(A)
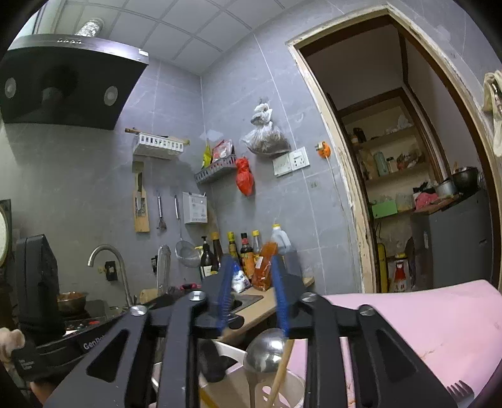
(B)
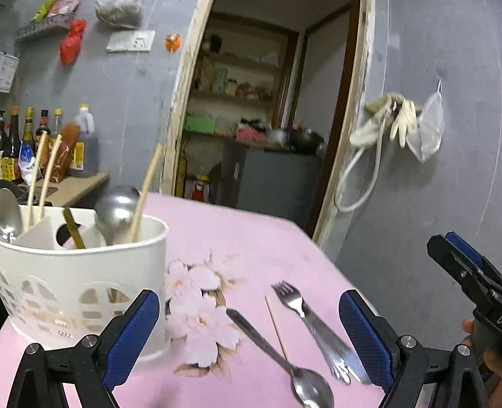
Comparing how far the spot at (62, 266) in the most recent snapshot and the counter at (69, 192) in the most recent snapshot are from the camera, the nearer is the spot at (62, 266) in the most recent snapshot.
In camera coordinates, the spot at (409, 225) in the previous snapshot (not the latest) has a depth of 1.419 m.
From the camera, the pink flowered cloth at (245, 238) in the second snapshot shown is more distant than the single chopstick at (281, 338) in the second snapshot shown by 0.219 m.
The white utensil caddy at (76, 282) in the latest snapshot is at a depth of 0.103 m.
